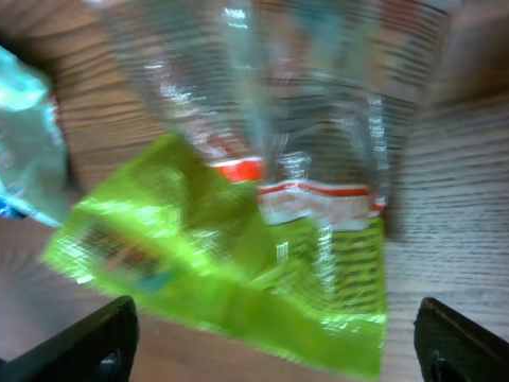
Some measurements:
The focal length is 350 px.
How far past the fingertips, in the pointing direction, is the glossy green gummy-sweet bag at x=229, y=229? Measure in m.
0.049 m.
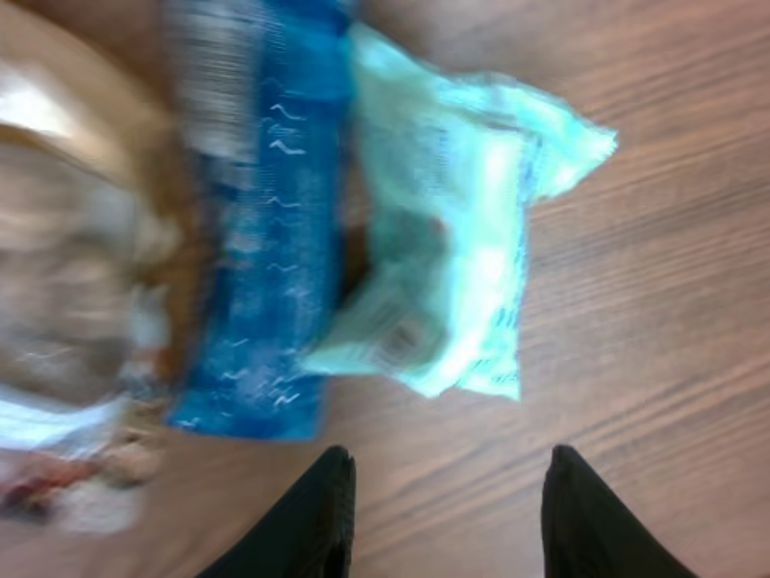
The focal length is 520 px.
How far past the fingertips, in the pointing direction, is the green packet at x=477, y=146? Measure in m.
0.079 m.
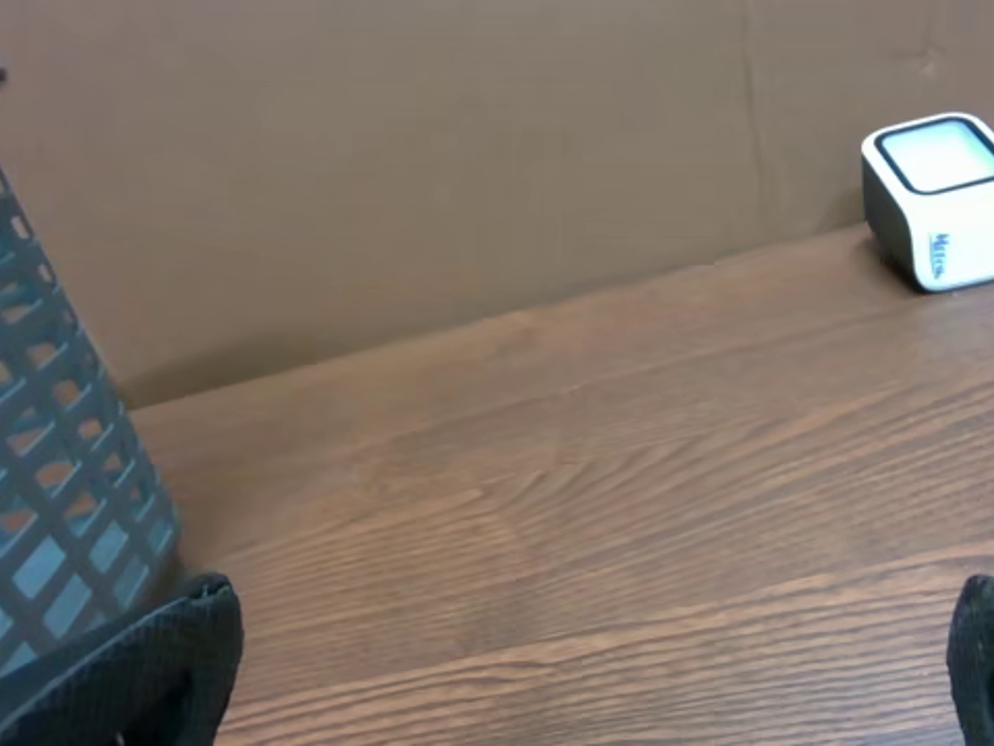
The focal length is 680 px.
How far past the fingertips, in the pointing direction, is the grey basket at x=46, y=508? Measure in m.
0.173 m.
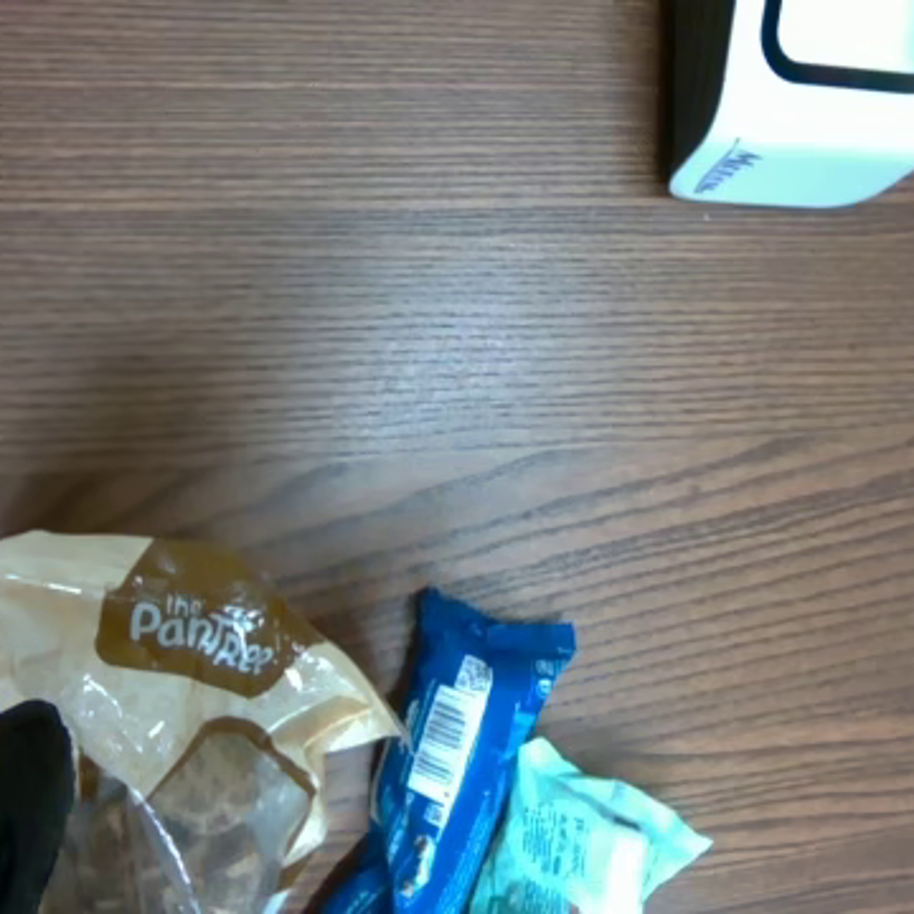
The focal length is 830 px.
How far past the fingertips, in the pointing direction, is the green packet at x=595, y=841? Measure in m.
0.126 m.
